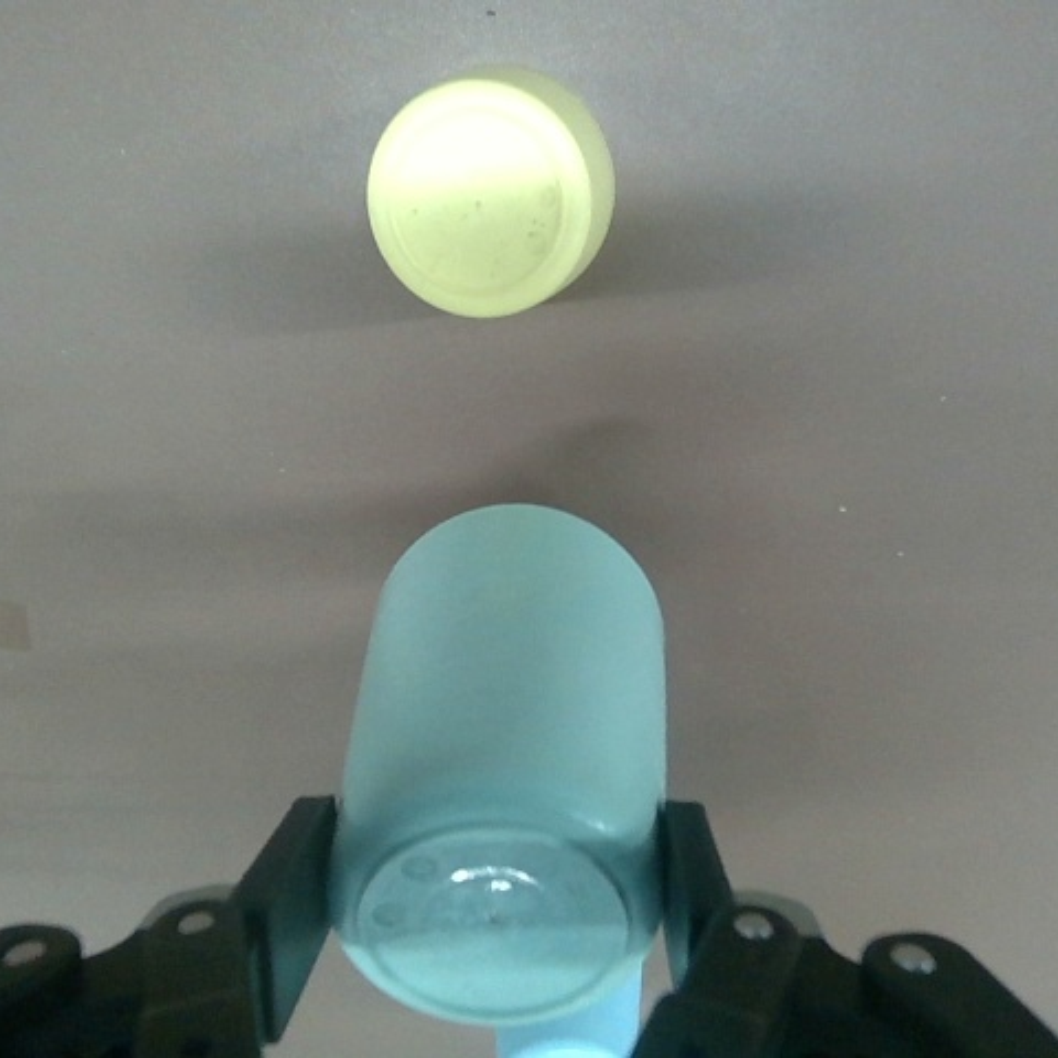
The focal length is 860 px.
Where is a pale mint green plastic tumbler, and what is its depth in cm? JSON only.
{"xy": [494, 876], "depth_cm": 13.5}
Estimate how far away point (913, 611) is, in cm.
35.3
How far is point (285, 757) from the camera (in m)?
0.384
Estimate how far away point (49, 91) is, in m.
0.275
